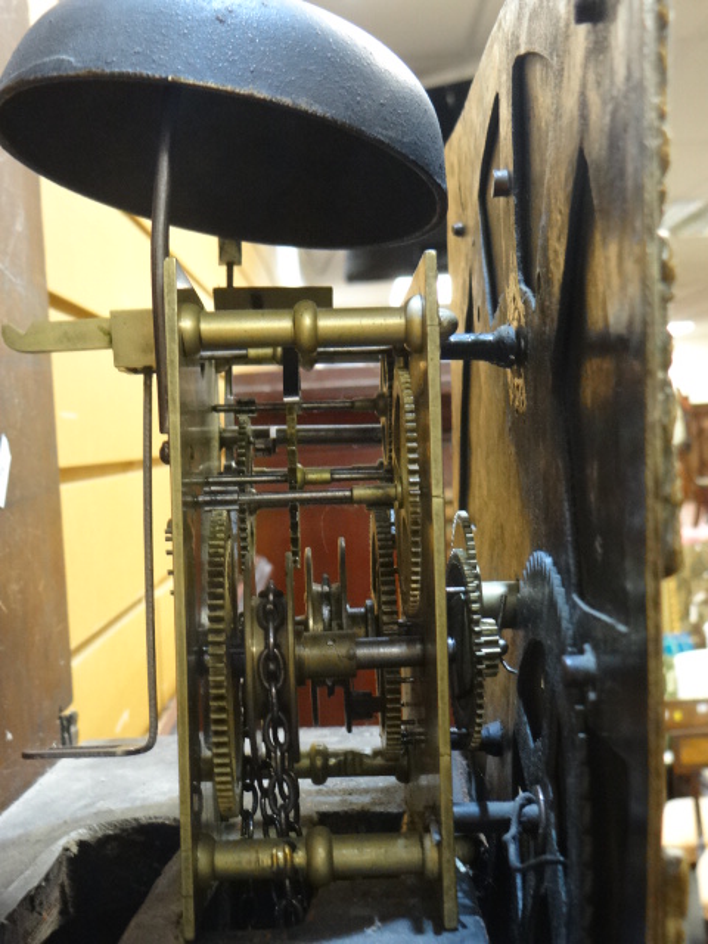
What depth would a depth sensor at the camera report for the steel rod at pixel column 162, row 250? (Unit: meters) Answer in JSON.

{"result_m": 0.290}

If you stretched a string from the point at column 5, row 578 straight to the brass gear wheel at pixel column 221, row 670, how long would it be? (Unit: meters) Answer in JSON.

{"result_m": 0.125}

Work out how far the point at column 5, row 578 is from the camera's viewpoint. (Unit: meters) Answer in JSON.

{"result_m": 0.374}

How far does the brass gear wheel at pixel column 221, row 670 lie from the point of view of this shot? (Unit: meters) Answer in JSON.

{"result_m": 0.275}

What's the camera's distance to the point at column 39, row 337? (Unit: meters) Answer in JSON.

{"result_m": 0.303}

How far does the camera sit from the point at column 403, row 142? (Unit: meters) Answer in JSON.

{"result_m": 0.285}

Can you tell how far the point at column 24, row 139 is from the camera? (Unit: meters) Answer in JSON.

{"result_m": 0.314}

